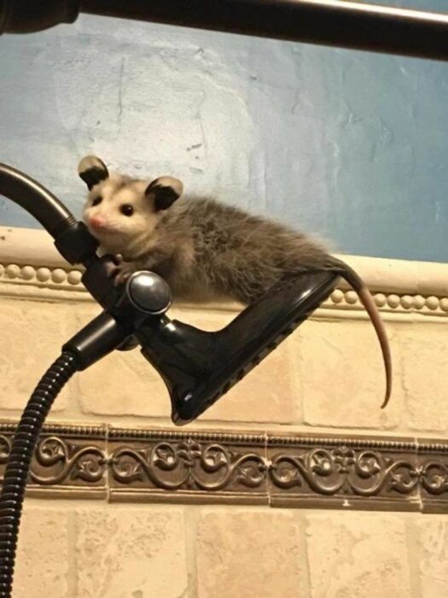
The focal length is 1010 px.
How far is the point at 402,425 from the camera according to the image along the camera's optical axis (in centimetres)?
139

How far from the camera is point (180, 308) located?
4.23 ft

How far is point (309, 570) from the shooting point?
1277mm

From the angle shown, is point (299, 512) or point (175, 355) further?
point (299, 512)

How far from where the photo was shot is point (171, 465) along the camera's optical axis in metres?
1.26

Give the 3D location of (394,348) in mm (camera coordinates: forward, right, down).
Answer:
(1413, 238, 70)

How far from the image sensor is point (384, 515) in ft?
4.39

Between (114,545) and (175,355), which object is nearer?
(175,355)

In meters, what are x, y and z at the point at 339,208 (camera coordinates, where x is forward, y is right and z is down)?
(1.56, 0.18, -0.14)

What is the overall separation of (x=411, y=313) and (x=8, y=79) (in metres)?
0.67

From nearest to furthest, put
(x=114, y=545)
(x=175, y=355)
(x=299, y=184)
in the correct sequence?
(x=175, y=355) < (x=114, y=545) < (x=299, y=184)

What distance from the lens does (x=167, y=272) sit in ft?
2.79

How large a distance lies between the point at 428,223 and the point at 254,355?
938mm

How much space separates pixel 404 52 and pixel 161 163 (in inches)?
35.9

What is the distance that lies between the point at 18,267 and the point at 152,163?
1.02 feet

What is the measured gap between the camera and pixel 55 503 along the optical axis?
1.21 meters

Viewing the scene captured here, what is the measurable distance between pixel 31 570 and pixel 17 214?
1.55 ft

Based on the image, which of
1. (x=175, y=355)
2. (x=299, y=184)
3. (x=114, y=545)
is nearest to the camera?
(x=175, y=355)

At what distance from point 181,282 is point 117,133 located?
0.68 meters

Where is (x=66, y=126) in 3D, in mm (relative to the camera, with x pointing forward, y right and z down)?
(1471, -229, -249)

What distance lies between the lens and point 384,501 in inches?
52.9

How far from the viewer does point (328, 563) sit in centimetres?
129
